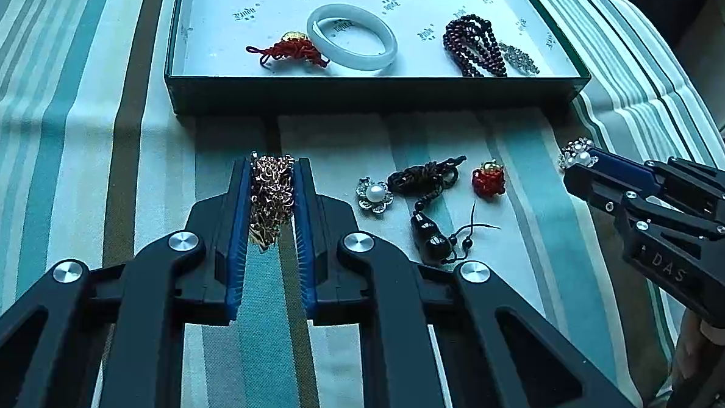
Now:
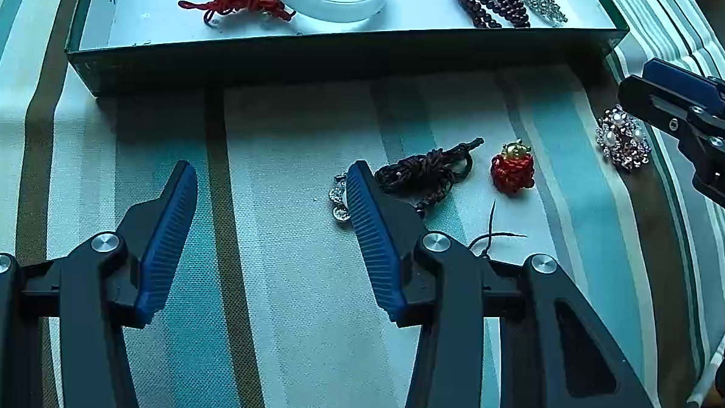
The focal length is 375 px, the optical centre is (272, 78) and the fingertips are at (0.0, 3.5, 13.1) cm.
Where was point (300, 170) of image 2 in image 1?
[334, 173]
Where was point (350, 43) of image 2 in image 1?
[369, 85]
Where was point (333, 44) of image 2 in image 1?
[357, 85]
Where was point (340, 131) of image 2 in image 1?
[363, 147]
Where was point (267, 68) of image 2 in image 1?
[312, 100]
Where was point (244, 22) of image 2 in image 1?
[290, 65]
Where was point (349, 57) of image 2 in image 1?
[369, 96]
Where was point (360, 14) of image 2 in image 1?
[377, 64]
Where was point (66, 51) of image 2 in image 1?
[166, 76]
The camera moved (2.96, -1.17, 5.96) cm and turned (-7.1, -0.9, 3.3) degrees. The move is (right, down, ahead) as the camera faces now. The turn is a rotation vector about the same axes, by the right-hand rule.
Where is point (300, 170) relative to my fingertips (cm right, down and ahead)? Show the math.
In image 1: (334, 173)
Lens distortion: small
Corrected for the turn = (334, 173) rotated by (7.1, 0.9, -3.3) degrees = (343, 121)
Parallax in y = 121 - 170 = -49 px
Pixels from centre = 121 - 78 = 43 px
Depth = (focal length × move down - pixels from centre × move ahead) / parallax = (375 × (-1.17) - 43 × 5.96) / (-49) = (-438.75 - 256.28) / (-49) = -695.03 / (-49) = 14.2 cm
Right of the camera = (x - centre x) × depth / focal length = (300 - 272) × 14.2 / 375 = 1.1 cm
Down from the camera = (y - centre y) × depth / focal length = (170 - 78) × 14.2 / 375 = 3.5 cm
From the fingertips = (right, down, depth) - fingertips = (1.1, 3.5, 14.2) - (0.0, 3.5, 13.1) = (1.1, 0.0, 1.1) cm
Would the fingertips close on that exact spot? maybe
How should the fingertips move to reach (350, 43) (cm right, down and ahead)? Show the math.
In image 1: (369, 85)
Lens distortion: too large to triangulate
Depth ≈ 14.9 cm
Right of the camera = (x - centre x) × depth / focal length = (350 - 272) × 14.9 / 375 = 3.1 cm
Down from the camera = (y - centre y) × depth / focal length = (43 - 78) × 14.9 / 375 = -1.4 cm
From the fingertips = (right, down, depth) - fingertips = (3.1, -1.4, 14.9) - (0.0, 3.5, 13.1) = (3.1, -4.9, 1.8) cm
Would the fingertips close on that exact spot? no
